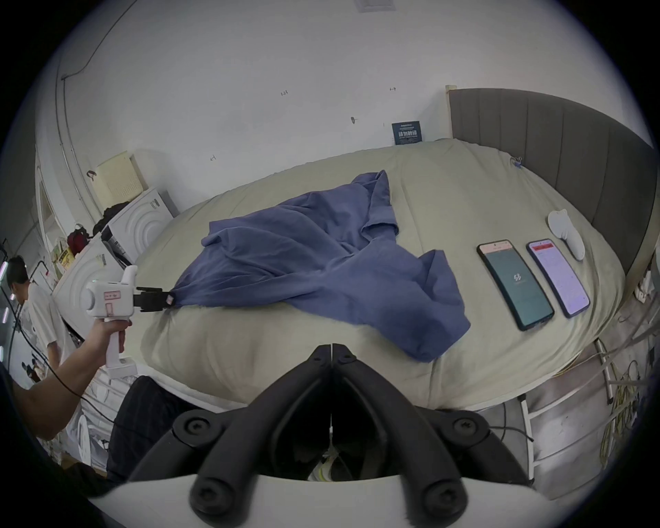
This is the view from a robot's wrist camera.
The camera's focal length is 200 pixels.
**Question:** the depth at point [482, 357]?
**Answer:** 16.7 cm.

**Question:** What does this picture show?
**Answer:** It shows a hand-held gripper pulling at a blue cloth spread on a bed, seen from above another gripper's black jaws.

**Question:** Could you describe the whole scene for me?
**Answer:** A crumpled blue cloth lies on a bed with a pale green cover and a grey headboard, and two phones and a white object rest to its right. On the left, a hand holds a white gripper device that is pinching the cloth, with white machines and another person behind it. The black jaws of another gripper fill the bottom of the view.

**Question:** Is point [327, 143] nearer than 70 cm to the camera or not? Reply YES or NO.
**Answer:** NO.

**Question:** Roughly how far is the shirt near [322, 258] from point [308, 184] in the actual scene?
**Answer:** 46.7 cm.

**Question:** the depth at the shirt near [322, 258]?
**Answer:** 35.2 cm.

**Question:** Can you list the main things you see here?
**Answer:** Bed, blue cloth, two phones, grippers, headboard, white machines, a person

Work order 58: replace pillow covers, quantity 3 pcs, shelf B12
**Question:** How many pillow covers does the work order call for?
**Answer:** 3 pcs

